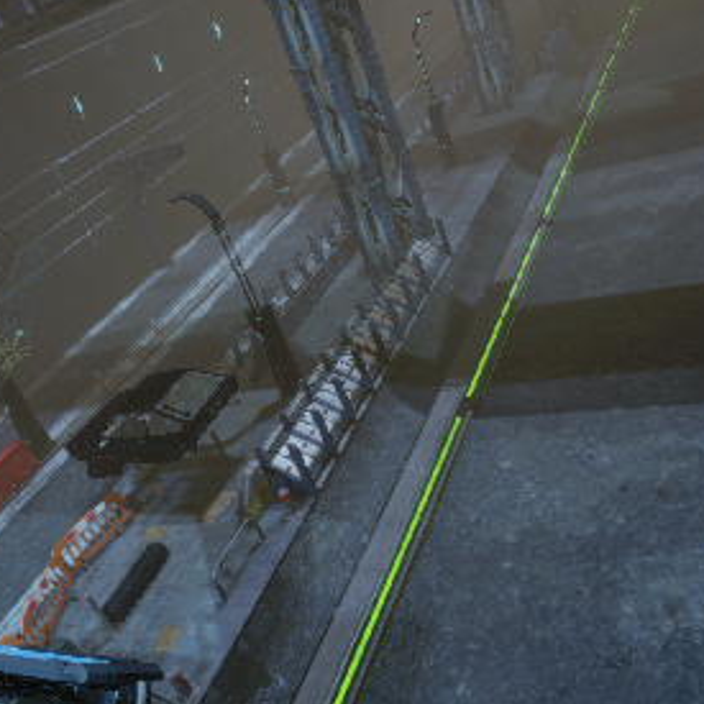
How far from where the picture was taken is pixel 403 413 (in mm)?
19677

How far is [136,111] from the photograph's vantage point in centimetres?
3539

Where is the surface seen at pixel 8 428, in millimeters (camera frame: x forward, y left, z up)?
(25555, 11136, -2516)

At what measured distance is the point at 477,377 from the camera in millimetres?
20309

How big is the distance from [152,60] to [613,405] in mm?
27519

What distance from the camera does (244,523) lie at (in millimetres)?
15516

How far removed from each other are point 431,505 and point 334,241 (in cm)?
1264

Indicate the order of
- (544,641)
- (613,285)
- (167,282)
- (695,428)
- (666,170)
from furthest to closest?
(167,282) → (666,170) → (613,285) → (695,428) → (544,641)

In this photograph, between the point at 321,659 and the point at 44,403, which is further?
the point at 44,403

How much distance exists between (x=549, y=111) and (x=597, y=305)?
670 inches

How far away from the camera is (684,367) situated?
718 inches

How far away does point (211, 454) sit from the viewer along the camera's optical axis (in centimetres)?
1969

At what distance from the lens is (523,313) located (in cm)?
2277

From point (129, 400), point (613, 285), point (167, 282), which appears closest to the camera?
point (129, 400)

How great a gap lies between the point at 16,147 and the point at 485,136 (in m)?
18.4

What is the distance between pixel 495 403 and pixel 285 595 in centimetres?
718

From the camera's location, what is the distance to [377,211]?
23970 millimetres

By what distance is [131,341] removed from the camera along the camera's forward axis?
93.4ft

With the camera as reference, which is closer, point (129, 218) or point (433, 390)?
point (433, 390)

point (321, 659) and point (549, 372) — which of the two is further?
point (549, 372)

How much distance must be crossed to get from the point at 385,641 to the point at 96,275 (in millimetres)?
22276

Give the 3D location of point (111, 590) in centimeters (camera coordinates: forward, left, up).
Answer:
(1629, 498, -491)

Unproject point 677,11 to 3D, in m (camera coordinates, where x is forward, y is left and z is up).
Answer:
(45.60, -16.99, 17.93)
